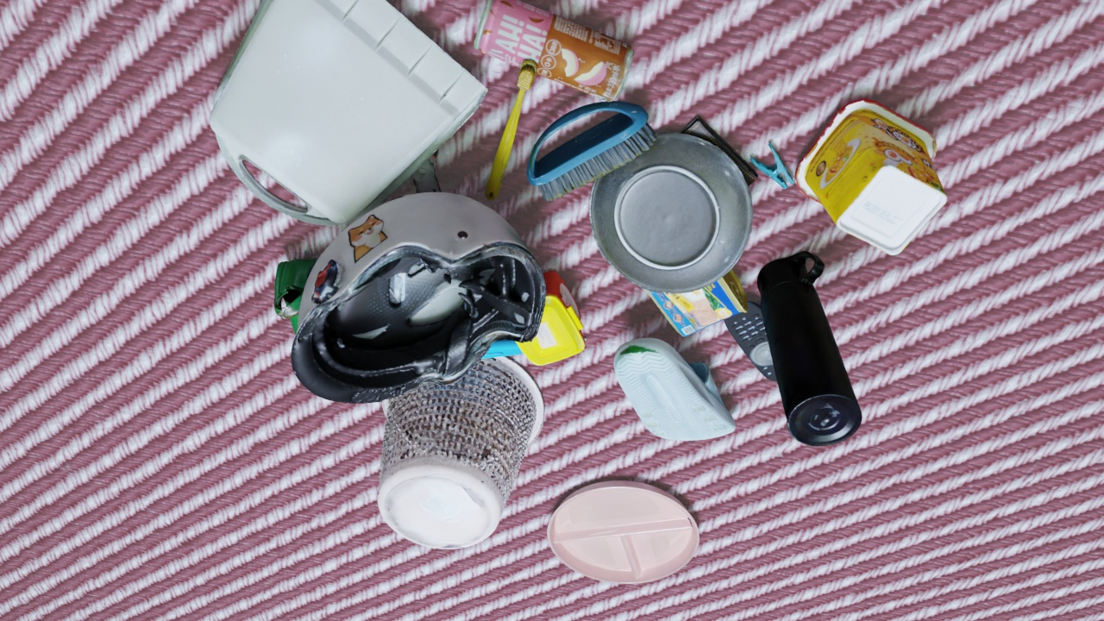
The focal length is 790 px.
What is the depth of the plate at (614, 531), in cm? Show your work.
Opposite edges: (547, 531), (699, 532)
Real size parallel to the image plane: about 23.2 cm
Size in the image = sqrt((699 - 547)^2 + (532 - 531)^2) = 152 px
Depth = focal length * real size / size in the image = 790 * 23.2 / 152 = 120.6 cm
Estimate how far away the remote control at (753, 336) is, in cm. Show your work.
Opposite edges: (751, 300), (770, 380)
Real size parallel to the image plane: about 10.0 cm
Size in the image = sqrt((770 - 751)^2 + (380 - 300)^2) = 82 px
Depth = focal length * real size / size in the image = 790 * 10.0 / 82 = 96.3 cm
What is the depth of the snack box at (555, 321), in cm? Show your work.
Opposite edges: (550, 270), (550, 364)
Real size parallel to the image plane: about 11.2 cm
Size in the image = 364 - 270 = 94 px
Depth = focal length * real size / size in the image = 790 * 11.2 / 94 = 94.1 cm
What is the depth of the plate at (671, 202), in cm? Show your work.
Opposite edges: (589, 212), (752, 212)
Real size parallel to the image plane: about 17.4 cm
Size in the image = 752 - 589 = 163 px
Depth = focal length * real size / size in the image = 790 * 17.4 / 163 = 84.3 cm
